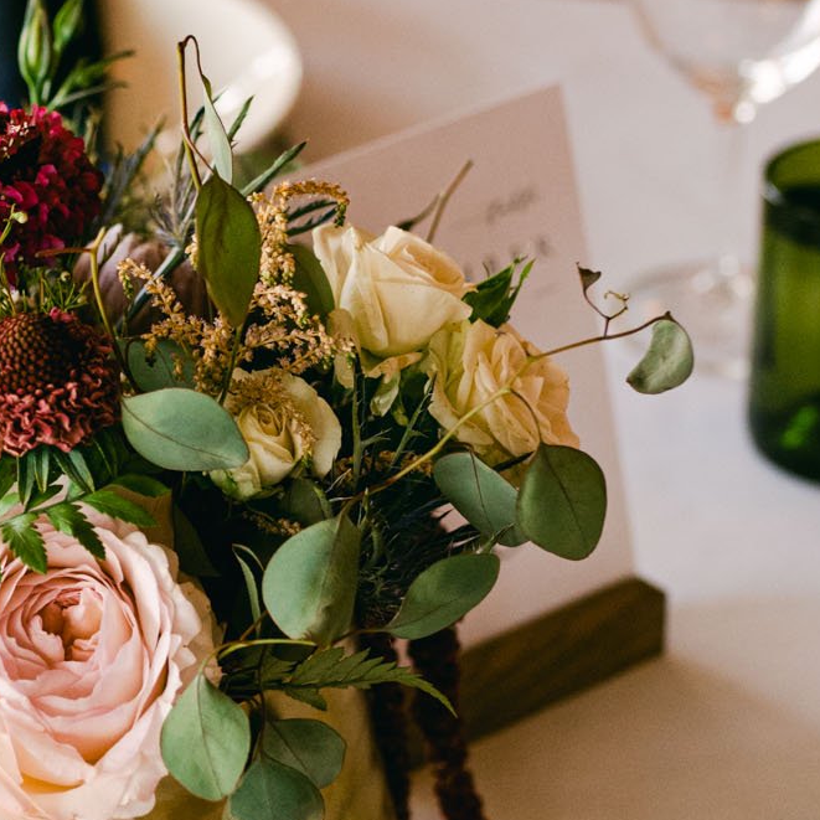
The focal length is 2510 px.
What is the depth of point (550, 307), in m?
0.800
